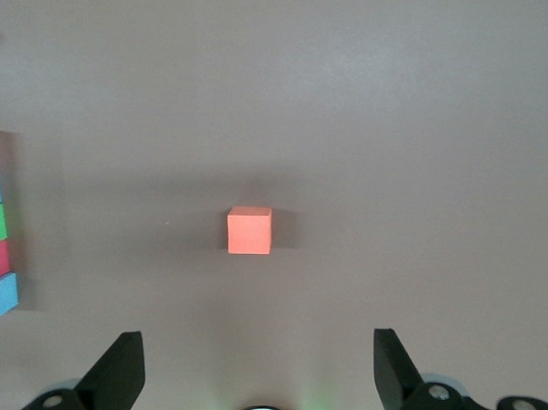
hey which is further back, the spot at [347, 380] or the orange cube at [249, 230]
The spot at [347, 380] is further away.
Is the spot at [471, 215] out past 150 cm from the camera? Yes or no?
no
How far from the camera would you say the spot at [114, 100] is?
61.0 cm, roughly.
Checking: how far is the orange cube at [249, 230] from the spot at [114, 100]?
Best guess: 29.4 cm.
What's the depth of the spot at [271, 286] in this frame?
Close to 66.7 cm.
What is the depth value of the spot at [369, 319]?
67.1 cm or so.
